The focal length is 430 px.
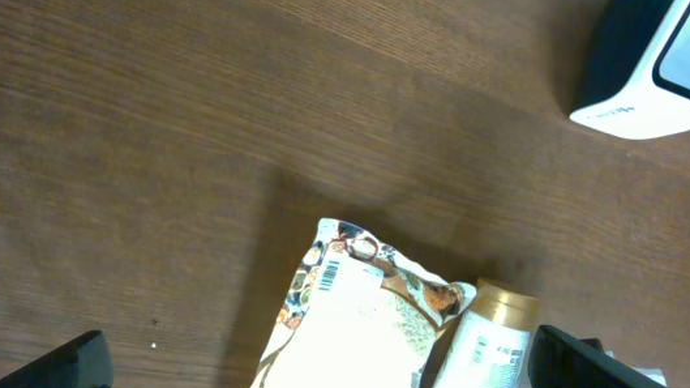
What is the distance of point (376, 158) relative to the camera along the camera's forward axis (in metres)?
0.323

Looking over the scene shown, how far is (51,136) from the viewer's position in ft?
0.825

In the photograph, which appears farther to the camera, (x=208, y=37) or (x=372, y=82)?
(x=372, y=82)

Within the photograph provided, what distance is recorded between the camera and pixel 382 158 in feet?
1.066

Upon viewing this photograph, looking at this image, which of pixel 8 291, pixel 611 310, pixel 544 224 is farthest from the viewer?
pixel 611 310

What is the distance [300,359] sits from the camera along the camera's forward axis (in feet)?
0.955

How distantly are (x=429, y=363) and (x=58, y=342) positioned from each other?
0.907 feet

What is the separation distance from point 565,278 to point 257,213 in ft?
0.940

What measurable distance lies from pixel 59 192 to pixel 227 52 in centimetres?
14.0

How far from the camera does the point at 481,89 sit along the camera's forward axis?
1.144 feet

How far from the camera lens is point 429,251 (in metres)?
0.345

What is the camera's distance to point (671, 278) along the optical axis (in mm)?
437

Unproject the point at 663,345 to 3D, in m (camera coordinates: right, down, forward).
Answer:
(0.324, 0.155, 0.442)

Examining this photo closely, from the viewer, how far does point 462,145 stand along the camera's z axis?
34.7 centimetres

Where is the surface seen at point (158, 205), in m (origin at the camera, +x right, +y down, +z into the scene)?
(-0.124, 0.008, 0.275)

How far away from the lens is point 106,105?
0.260m

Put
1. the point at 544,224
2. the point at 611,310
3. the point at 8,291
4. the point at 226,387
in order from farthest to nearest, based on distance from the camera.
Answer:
the point at 611,310, the point at 544,224, the point at 226,387, the point at 8,291

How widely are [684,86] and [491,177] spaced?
0.150 metres

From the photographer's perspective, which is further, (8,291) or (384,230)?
(384,230)

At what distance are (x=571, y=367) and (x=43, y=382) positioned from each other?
0.096 metres

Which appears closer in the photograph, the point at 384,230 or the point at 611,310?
the point at 384,230

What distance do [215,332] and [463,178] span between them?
225 millimetres

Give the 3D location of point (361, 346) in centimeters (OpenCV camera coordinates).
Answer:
(1.2, 11.1, 30.6)
